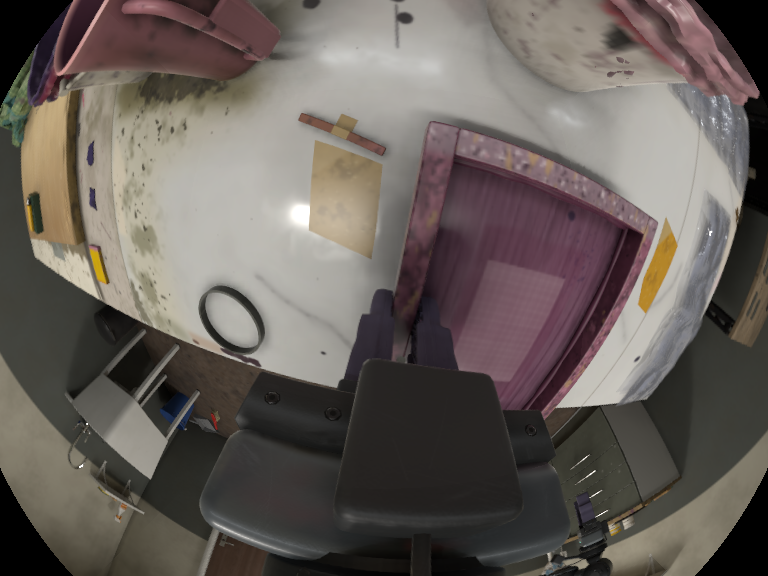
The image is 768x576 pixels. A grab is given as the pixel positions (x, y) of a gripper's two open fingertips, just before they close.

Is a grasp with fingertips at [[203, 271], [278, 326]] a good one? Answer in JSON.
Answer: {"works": false, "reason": "slips"}

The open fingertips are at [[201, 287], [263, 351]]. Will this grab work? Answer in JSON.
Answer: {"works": true}

